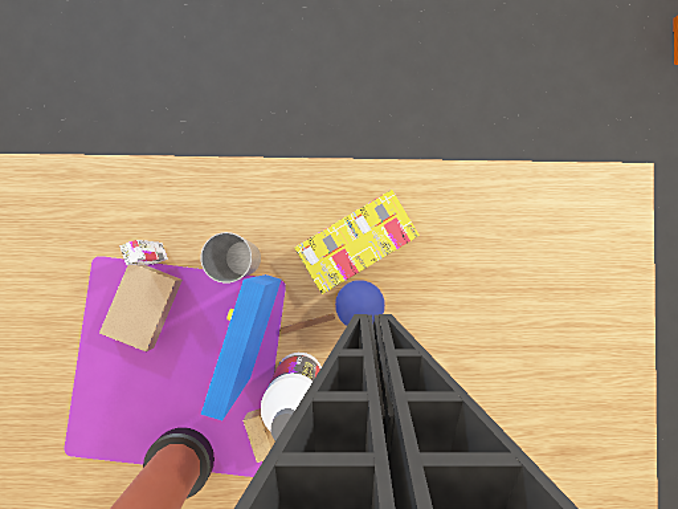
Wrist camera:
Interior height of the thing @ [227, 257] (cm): 8.2
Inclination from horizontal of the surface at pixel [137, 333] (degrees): 0
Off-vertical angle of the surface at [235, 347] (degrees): 90
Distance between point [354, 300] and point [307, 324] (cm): 9.2
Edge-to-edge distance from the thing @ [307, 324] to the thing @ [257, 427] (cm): 10.6
